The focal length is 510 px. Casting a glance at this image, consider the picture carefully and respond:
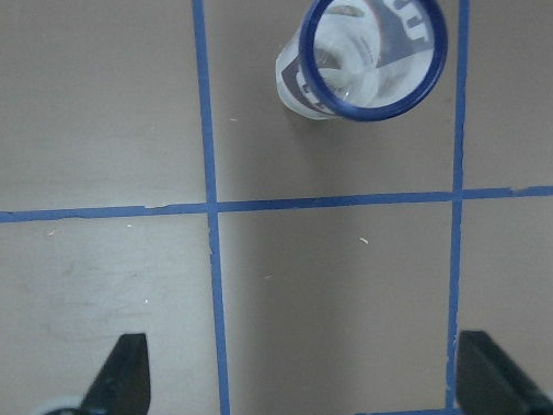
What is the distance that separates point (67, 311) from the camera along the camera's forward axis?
0.500m

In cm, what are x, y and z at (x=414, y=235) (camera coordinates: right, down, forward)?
(13.7, 2.8, 51.2)

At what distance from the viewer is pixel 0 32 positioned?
0.446 metres

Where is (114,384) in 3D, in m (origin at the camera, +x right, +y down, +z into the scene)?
(-0.036, 0.040, 0.114)

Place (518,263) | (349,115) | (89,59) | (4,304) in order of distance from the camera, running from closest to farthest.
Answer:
(349,115) → (89,59) → (4,304) → (518,263)

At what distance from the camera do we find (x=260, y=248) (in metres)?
0.502

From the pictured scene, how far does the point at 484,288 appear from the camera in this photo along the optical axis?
529 millimetres

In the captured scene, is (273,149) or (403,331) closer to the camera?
(273,149)

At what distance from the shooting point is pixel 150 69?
462 millimetres

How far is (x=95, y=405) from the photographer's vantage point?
0.108 meters

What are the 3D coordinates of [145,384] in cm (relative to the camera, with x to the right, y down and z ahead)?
(-3.6, 4.8, 13.8)

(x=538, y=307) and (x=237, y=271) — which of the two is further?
(x=538, y=307)

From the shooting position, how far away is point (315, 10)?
0.264m

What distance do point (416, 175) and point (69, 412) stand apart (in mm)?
442

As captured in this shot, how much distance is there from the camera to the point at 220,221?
49.4cm

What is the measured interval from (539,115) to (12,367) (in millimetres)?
575

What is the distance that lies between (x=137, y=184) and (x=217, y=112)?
0.102 m

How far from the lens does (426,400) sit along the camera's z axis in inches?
21.61

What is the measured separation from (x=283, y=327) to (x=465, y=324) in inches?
7.53

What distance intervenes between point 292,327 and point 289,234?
0.322ft

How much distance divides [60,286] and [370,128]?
1.102ft

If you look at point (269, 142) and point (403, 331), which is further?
point (403, 331)

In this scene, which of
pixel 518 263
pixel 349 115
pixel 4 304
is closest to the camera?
pixel 349 115
